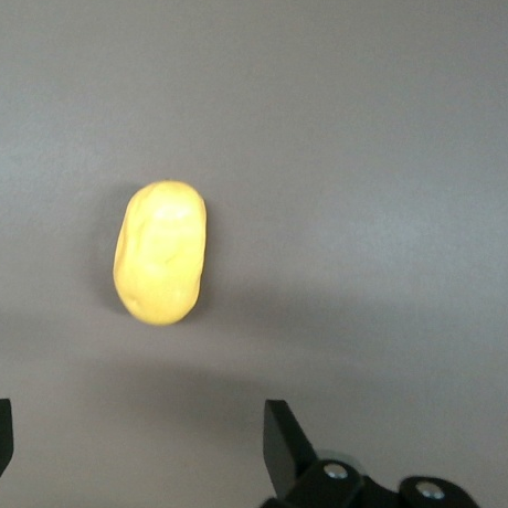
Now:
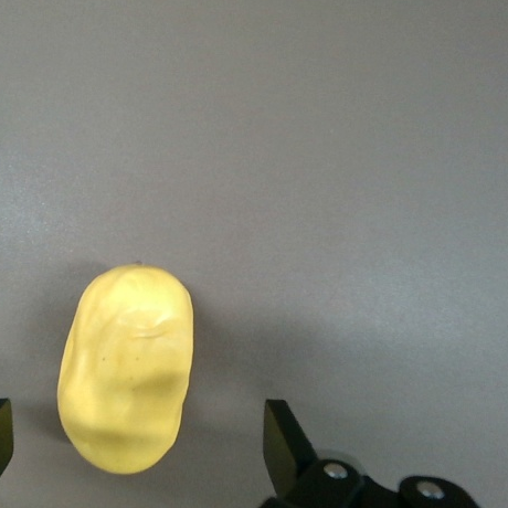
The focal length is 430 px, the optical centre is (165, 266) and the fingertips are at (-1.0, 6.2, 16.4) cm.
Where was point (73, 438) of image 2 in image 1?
[125, 299]
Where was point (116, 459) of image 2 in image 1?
[155, 311]
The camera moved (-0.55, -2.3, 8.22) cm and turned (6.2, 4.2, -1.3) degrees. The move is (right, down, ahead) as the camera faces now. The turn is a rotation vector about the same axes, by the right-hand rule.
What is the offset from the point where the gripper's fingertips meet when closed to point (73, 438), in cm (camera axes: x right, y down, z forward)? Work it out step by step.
Match in image 1: (125, 299)
Lens distortion: small
With the camera's turn undone = (125, 299) rotated by (-6.2, -4.2, 1.3) degrees = (91, 346)
Shift in y = 346 − 438 = -92 px
Pixels from centre = 346 − 266 = 80 px
Depth = (focal length × move down − pixels from centre × move ahead) ÷ shift = (430 × (-2.3) − 80 × 8.22) ÷ (-92) = (-989 − 657.6) ÷ (-92) = -1646.6 ÷ (-92) = 17.9 cm
Right of the camera = (x − centre x) × depth ÷ focal length = (73 − 165) × 17.9 ÷ 430 = -3.8 cm
Down from the camera = (y − centre y) × depth ÷ focal length = (438 − 266) × 17.9 ÷ 430 = 7.2 cm
From the fingertips = (right, down, depth) − fingertips = (-3.8, 7.2, 17.9) − (-1.0, 6.2, 16.4) = (-2.8, 1.0, 1.5) cm
Would the fingertips close on that exact spot? maybe
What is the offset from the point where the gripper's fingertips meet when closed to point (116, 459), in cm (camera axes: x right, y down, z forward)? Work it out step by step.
Match in image 1: (155, 311)
Lens distortion: small
With the camera's turn undone = (155, 311) rotated by (-6.2, -4.2, 1.3) degrees = (121, 358)
Shift in y = 358 − 459 = -101 px
Pixels from centre = 358 − 266 = 92 px
Depth = (focal length × move down − pixels from centre × move ahead) ÷ shift = (430 × (-2.3) − 92 × 8.22) ÷ (-101) = (-989 − 756.24) ÷ (-101) = -1745.24 ÷ (-101) = 17.3 cm
Right of the camera = (x − centre x) × depth ÷ focal length = (116 − 165) × 17.3 ÷ 430 = -2.0 cm
Down from the camera = (y − centre y) × depth ÷ focal length = (459 − 266) × 17.3 ÷ 430 = 7.8 cm
From the fingertips = (right, down, depth) − fingertips = (-2.0, 7.8, 17.3) − (-1.0, 6.2, 16.4) = (-1.0, 1.6, 0.9) cm
Would the fingertips close on that exact spot? maybe
